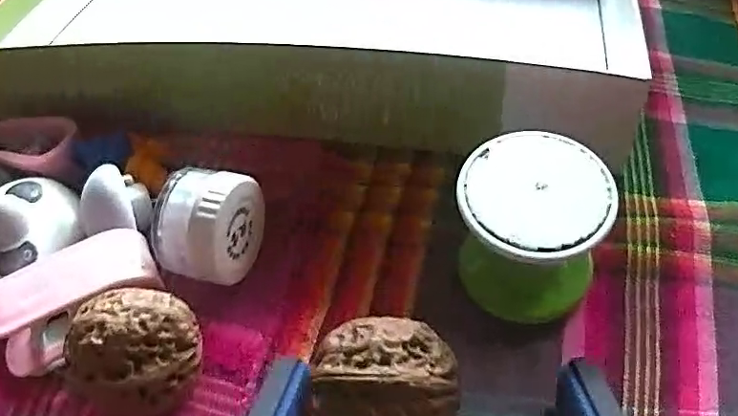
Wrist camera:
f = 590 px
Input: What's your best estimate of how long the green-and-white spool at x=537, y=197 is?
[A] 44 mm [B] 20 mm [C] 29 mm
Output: A
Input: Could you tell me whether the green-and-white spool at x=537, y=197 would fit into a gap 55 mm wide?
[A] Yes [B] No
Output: A
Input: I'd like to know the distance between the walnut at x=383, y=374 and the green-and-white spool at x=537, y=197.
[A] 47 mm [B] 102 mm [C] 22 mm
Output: A
